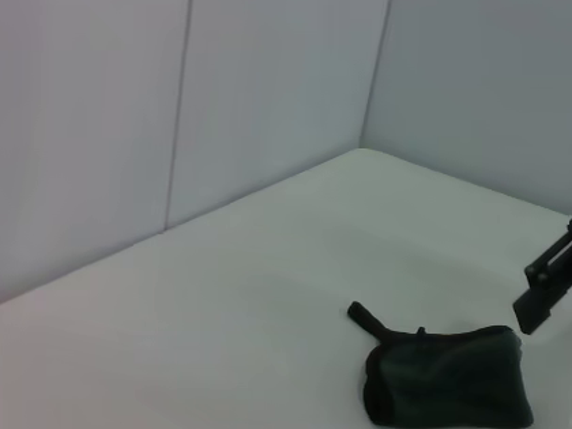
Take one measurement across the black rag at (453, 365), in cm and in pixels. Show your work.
Physical size ≈ 10.1 cm
Opposite edges: (365, 365), (519, 365)
Apparent size = 519 − 365 = 154 px
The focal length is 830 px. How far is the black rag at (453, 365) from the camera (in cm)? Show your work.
Distance = focal length × physical size ÷ apparent size = 830 × 10.1 ÷ 154 = 54.4 cm
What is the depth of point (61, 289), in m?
0.565
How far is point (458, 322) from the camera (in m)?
0.653
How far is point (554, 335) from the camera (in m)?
0.668
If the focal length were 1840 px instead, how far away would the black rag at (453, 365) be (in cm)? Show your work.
Distance = focal length × physical size ÷ apparent size = 1840 × 10.1 ÷ 154 = 120.7 cm
